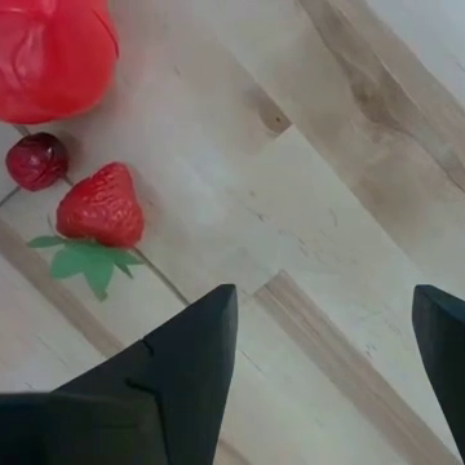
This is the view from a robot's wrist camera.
Looking through the camera, the cherry is about 15.9 centimeters away.
The estimated depth of the strawberry from the camera is 15.3 centimeters.
The cherry is roughly 2.2 centimeters across.
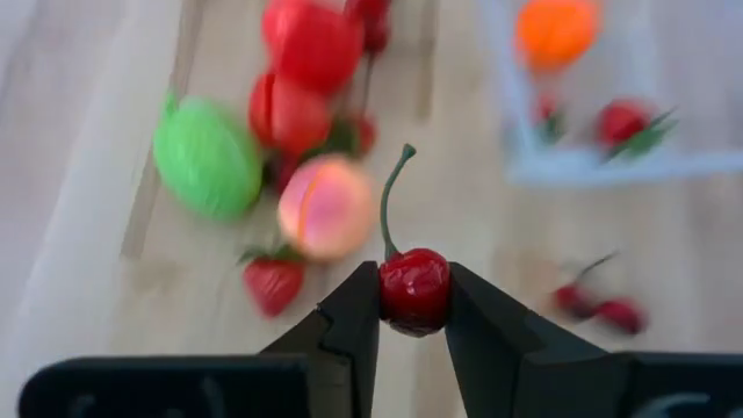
Looking through the camera, the strawberry is about 20.1 centimeters away.
The estimated depth of the red cherry from the camera is 9.2 centimeters.
The strawberry is roughly 3.3 centimeters across.
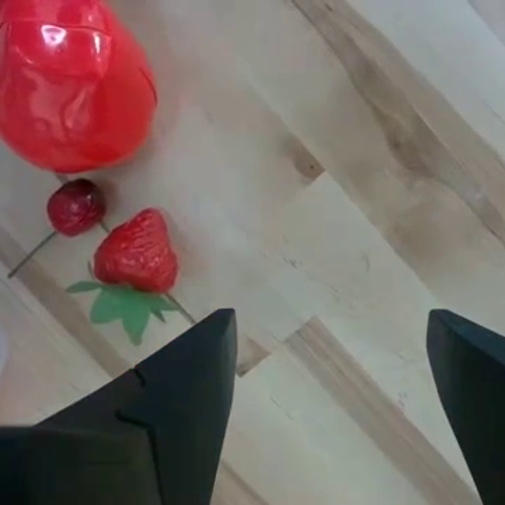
Looking through the camera, the strawberry is about 17.0 centimeters away.
